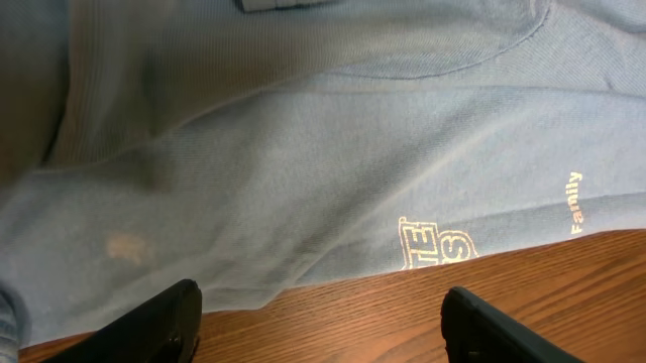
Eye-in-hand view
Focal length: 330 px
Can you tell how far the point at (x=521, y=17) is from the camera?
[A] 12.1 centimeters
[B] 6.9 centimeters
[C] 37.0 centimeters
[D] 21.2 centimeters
A
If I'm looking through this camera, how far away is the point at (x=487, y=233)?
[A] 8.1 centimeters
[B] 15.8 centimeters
B
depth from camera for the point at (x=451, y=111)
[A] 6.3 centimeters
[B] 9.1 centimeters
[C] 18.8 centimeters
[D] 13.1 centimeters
D
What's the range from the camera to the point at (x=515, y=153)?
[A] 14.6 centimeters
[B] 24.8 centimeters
A
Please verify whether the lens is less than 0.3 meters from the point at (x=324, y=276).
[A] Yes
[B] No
A
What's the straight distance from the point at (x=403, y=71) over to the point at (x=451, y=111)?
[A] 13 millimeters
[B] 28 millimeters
B
